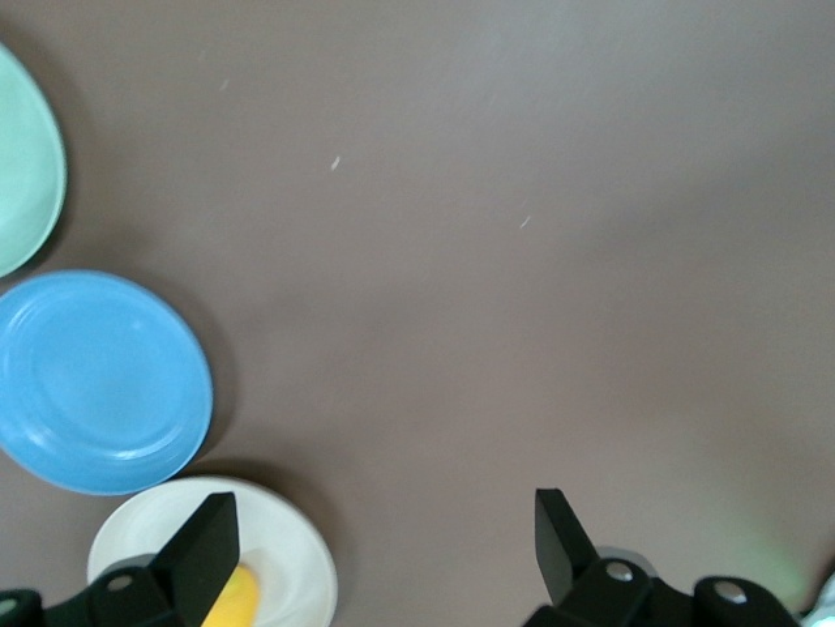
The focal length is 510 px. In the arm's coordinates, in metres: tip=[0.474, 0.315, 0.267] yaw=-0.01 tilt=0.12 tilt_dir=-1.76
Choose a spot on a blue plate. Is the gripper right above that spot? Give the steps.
Blue plate: at (106, 379)
Where the gripper would land: (411, 311)
Gap right in the picture ≈ -0.263 m
Gap up in the picture ≈ -0.056 m
Picture right, in the arm's axes = (cos(yaw), sin(yaw)) = (cos(-0.01), sin(-0.01)) = (1.000, -0.010)
Picture up, in the arm's axes = (-sin(yaw), cos(yaw)) = (0.010, 1.000)
Move = gap right · picture right + gap up · picture up = -0.263 · (1.000, -0.010) + (-0.056) · (0.010, 1.000) = (-0.264, -0.053) m
Target = tip + move = (0.474, 0.315) + (-0.264, -0.053) = (0.210, 0.262) m
Length of the move = √((-0.264)² + (-0.053)²) = 0.269 m
Lined up (within 0.02 m)? 0.269 ≥ 0.02, so no
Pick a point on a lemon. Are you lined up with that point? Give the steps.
Lemon: at (236, 606)
Where the gripper would land: (411, 311)
Gap right in the picture ≈ -0.155 m
Gap up in the picture ≈ -0.253 m
Picture right, in the arm's axes = (cos(yaw), sin(yaw)) = (cos(-0.01), sin(-0.01)) = (1.000, -0.010)
Picture up, in the arm's axes = (-sin(yaw), cos(yaw)) = (0.010, 1.000)
Move = gap right · picture right + gap up · picture up = -0.155 · (1.000, -0.010) + (-0.253) · (0.010, 1.000) = (-0.158, -0.251) m
Target = tip + move = (0.474, 0.315) + (-0.158, -0.251) = (0.316, 0.064) m
Length of the move = √((-0.158)² + (-0.251)²) = 0.297 m
Lined up (within 0.02 m)? 0.297 ≥ 0.02, so no
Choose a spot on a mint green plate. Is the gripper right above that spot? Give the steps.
Mint green plate: at (33, 162)
Where the gripper would land: (411, 311)
Gap right in the picture ≈ -0.291 m
Gap up in the picture ≈ 0.123 m
Picture right, in the arm's axes = (cos(yaw), sin(yaw)) = (cos(-0.01), sin(-0.01)) = (1.000, -0.010)
Picture up, in the arm's axes = (-sin(yaw), cos(yaw)) = (0.010, 1.000)
Move = gap right · picture right + gap up · picture up = -0.291 · (1.000, -0.010) + 0.123 · (0.010, 1.000) = (-0.290, 0.126) m
Target = tip + move = (0.474, 0.315) + (-0.290, 0.126) = (0.184, 0.441) m
Length of the move = √((-0.290)² + 0.126²) = 0.316 m
Lined up (within 0.02 m)? 0.316 ≥ 0.02, so no
